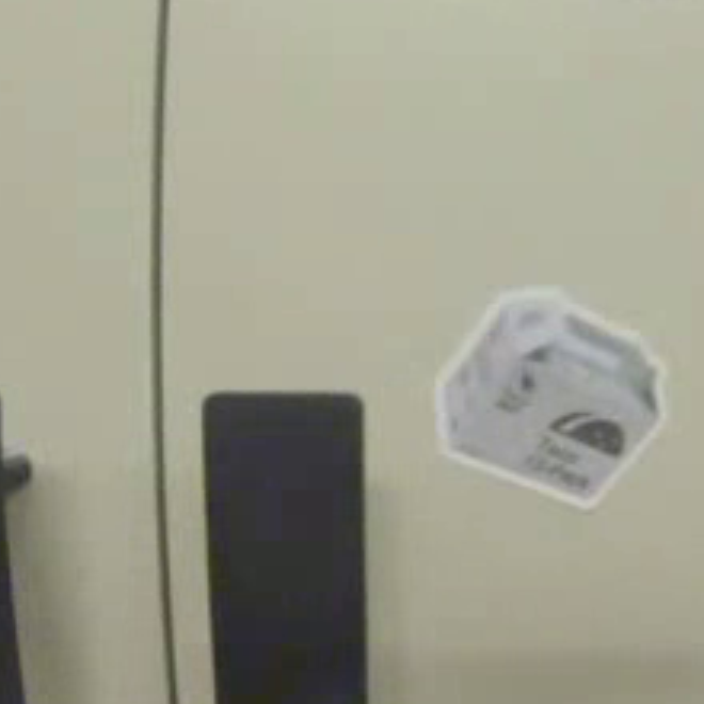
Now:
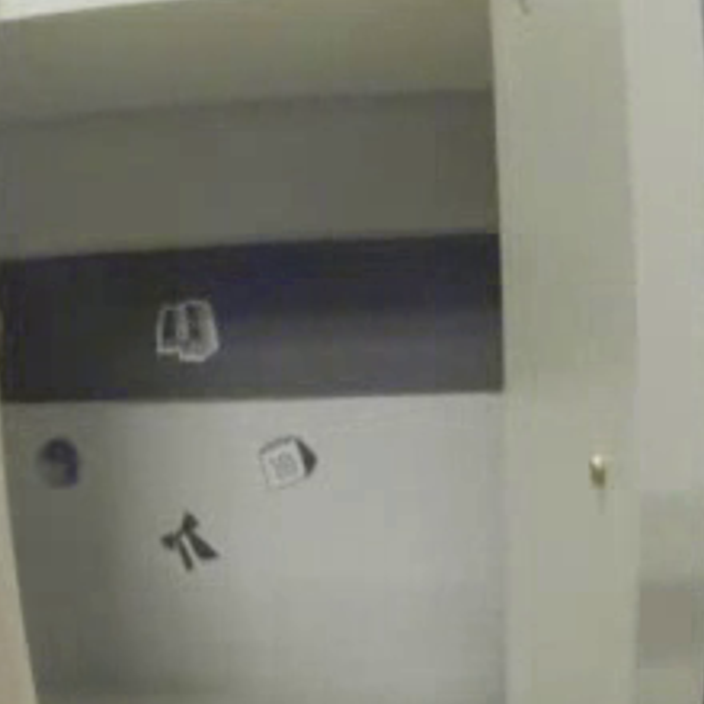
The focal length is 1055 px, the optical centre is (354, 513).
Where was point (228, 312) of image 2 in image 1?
hidden
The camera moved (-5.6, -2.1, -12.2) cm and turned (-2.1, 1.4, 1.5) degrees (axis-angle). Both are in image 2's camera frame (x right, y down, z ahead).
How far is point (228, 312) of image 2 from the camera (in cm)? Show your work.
Match in image 1: hidden, so can't triangulate
Estimated depth ≈ 76.4 cm
